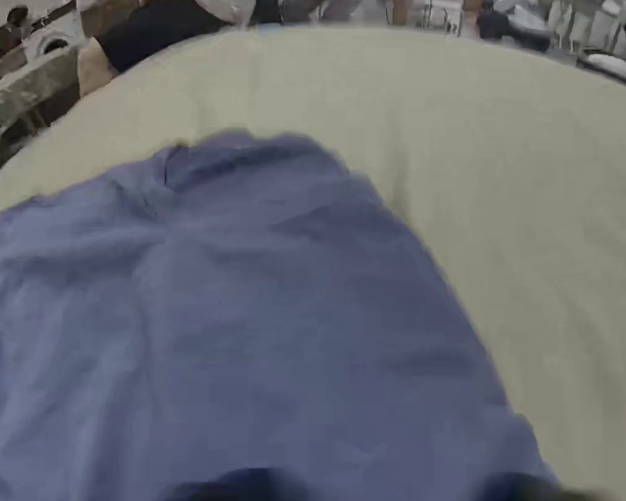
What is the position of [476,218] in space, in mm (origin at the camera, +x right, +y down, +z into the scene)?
(97, -22, 197)

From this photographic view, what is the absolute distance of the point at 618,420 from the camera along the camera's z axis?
97 mm

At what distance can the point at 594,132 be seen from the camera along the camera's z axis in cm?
30.9

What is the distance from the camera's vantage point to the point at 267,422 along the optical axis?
4.61 inches

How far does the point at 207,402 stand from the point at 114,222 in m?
0.152

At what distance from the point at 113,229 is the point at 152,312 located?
81 millimetres

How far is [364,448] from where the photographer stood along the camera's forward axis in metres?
0.103

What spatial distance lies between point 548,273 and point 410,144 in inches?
6.01

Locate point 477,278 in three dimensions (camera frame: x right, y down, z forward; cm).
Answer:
(8.2, 1.2, 16.3)

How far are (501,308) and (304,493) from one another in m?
0.121

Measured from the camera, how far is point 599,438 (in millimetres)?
94

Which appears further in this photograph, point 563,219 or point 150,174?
point 150,174

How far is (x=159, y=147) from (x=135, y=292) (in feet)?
0.627

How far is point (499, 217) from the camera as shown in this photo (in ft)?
0.648

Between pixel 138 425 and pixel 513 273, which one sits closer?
pixel 138 425

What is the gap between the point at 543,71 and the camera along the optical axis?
0.493 m

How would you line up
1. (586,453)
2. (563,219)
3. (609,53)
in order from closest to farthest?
(586,453)
(563,219)
(609,53)

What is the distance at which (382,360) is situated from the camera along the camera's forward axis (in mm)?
127

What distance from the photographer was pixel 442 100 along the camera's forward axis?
34.3 cm

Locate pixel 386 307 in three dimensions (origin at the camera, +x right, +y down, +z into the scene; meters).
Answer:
(0.031, 0.024, 0.144)

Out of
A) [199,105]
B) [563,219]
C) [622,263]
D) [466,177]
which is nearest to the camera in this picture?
[622,263]

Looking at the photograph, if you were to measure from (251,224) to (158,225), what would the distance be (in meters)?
0.063

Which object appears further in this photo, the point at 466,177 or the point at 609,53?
the point at 609,53
